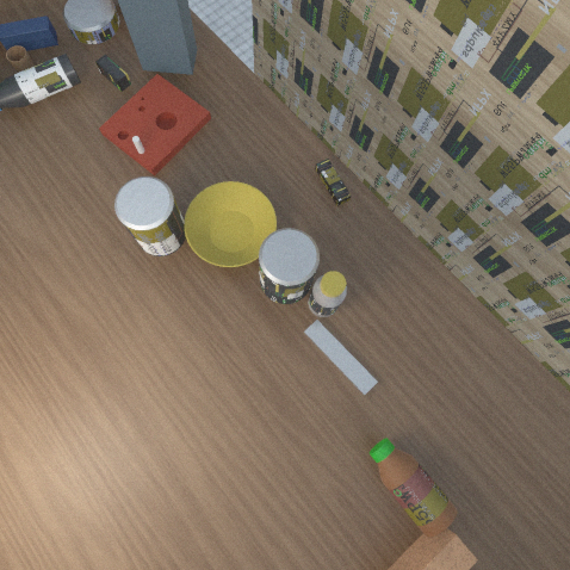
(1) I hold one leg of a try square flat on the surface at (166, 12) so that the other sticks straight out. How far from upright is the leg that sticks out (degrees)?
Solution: 90
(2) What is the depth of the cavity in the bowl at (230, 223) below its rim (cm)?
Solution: 3
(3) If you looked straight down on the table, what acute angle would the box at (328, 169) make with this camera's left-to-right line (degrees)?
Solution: 63
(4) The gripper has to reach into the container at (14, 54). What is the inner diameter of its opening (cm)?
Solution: 3
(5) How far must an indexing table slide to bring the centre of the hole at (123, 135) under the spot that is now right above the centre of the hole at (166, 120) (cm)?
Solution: 7
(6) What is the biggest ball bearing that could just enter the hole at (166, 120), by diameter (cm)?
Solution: 3
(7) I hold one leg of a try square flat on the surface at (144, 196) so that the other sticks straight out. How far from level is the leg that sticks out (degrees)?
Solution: 90
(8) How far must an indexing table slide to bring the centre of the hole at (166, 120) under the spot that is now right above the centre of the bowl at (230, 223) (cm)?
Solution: 21
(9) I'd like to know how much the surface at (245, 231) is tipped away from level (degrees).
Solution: 0
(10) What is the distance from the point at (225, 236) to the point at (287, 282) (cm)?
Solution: 17
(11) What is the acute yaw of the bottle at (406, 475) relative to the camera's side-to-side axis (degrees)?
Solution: 50
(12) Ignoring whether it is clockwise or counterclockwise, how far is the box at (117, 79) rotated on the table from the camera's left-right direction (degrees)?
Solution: 44
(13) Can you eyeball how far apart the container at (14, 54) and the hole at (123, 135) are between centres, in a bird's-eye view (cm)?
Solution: 23
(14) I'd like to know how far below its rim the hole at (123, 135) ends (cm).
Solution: 1
